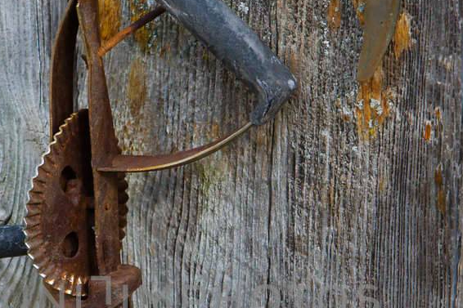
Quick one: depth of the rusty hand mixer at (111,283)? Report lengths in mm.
The depth is 533mm.

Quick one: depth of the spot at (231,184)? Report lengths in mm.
The depth is 574mm.

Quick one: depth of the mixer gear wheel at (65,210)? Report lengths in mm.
The depth is 535mm.

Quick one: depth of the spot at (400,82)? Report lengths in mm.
The depth is 540mm.

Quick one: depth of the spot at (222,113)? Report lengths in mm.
The depth is 568mm.

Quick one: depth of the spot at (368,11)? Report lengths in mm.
The depth is 533mm.

